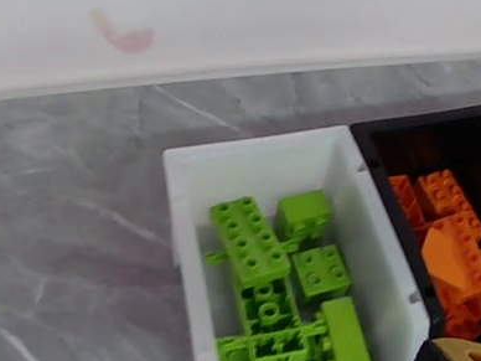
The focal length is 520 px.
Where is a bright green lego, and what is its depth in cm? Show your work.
Location: (259, 259)
Opposite edges: (226, 251), (271, 232)
Span in the image = √((271 − 226)² + (251 − 232)²) = 49 px
Actual span ≈ 3.1 cm
Depth = focal length × actual span ÷ span in the image = 520 × 3.1 ÷ 49 = 32.9 cm
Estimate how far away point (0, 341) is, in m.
0.305
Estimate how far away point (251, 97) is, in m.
0.455
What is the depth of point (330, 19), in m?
0.475
